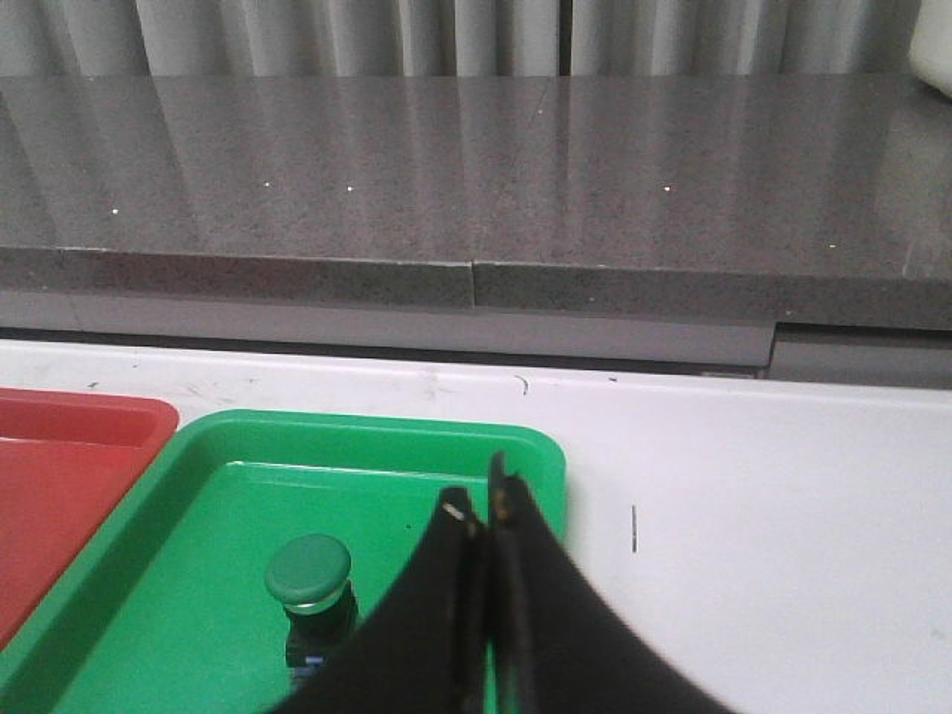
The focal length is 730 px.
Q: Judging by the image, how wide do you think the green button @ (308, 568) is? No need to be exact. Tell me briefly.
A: The physical width of the green button @ (308, 568) comes out to 36 mm.
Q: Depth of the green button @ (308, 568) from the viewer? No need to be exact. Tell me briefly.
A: The green button @ (308, 568) is at a depth of 323 mm.
